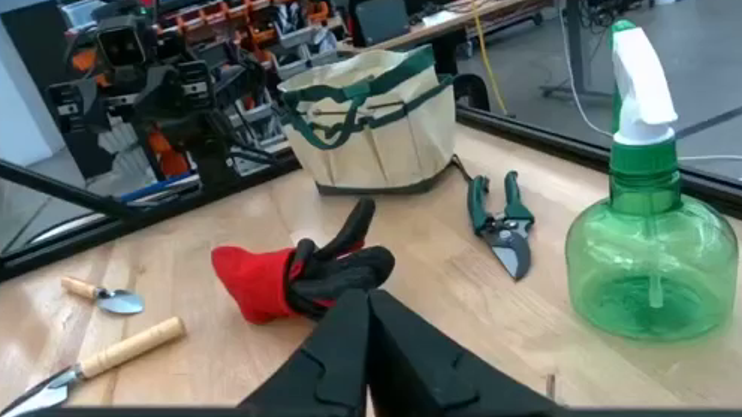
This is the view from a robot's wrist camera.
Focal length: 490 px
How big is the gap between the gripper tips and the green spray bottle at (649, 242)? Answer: 23.6 centimetres
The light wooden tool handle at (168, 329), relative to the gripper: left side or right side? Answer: Left
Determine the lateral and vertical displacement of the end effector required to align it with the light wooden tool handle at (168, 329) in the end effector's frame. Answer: 14.3 centimetres left and 18.2 centimetres down
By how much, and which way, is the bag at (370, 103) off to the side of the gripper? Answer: 4.5 centimetres right
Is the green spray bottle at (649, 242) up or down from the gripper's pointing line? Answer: Down
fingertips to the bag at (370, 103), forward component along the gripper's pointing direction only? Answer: 41.6 centimetres
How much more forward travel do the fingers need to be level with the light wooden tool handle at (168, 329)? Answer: 27.6 centimetres
